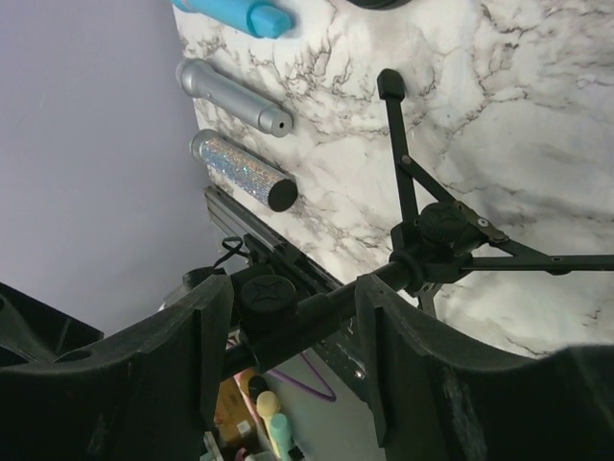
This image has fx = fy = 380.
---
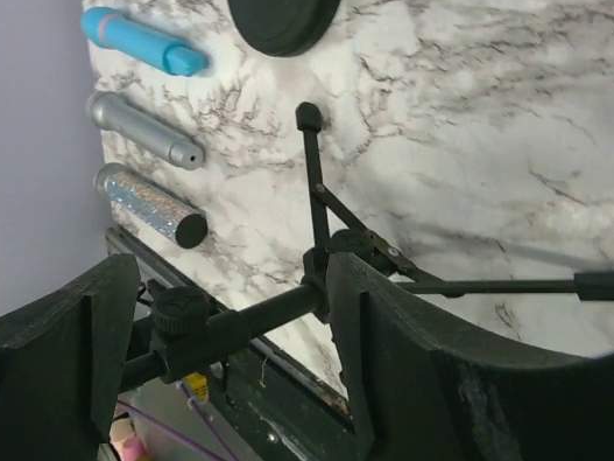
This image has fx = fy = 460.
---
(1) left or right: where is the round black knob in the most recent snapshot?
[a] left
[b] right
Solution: [a]
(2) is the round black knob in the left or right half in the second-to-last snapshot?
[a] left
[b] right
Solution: [b]
